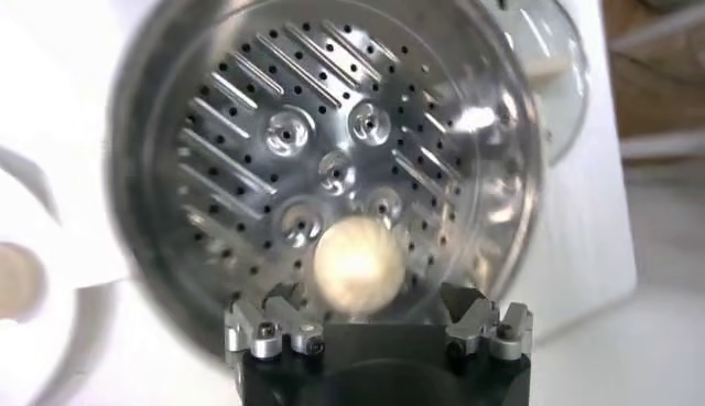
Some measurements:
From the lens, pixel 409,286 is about 0.332 m away.
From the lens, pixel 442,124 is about 0.335 m away.
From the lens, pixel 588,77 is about 0.590 m away.
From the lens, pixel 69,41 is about 0.369 m away.
